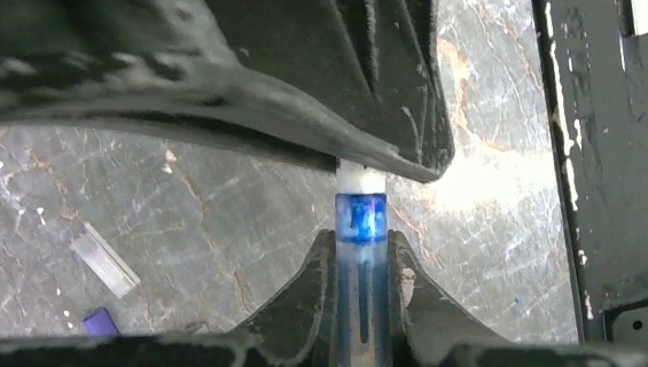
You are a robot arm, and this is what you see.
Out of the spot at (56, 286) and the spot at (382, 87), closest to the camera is the spot at (382, 87).
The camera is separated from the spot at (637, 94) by 26.0 cm.
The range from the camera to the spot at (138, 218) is 28.5 cm.
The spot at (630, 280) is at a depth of 27.8 cm.
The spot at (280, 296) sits 9.8 cm from the camera.
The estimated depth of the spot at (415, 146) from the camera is 10.4 cm.
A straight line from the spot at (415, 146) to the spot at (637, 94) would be 22.5 cm long.
